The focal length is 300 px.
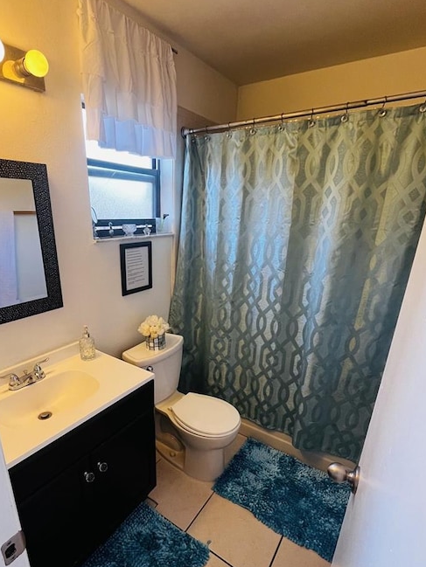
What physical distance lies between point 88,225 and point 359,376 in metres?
1.64

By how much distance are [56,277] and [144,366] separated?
0.64 metres

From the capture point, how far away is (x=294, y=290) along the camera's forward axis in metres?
1.79

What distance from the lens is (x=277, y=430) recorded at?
1975 millimetres

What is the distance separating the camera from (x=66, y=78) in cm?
136

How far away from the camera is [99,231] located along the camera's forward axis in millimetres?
1600

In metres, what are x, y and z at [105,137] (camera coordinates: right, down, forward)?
(-0.51, -0.66, 1.45)

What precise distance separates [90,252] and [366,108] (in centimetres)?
153

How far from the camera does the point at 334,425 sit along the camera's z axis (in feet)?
5.81

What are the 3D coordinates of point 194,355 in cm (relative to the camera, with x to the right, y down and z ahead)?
(-14, 54, 219)

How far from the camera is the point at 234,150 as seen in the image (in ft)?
6.13

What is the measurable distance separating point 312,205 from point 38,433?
1.63 m

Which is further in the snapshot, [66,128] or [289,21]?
[289,21]

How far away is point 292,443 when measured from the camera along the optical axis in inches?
74.3

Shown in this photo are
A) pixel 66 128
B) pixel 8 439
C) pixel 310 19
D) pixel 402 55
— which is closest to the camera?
pixel 8 439

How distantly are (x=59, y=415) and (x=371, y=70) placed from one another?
2.51 meters

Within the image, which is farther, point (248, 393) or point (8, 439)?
point (248, 393)

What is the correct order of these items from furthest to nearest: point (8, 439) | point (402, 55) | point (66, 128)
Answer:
point (402, 55) > point (66, 128) > point (8, 439)

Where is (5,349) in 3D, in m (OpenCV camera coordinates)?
(-0.90, 0.29, 1.21)

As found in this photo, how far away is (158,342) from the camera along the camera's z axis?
172 centimetres

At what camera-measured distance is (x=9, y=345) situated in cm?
122

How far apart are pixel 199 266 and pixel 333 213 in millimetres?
869
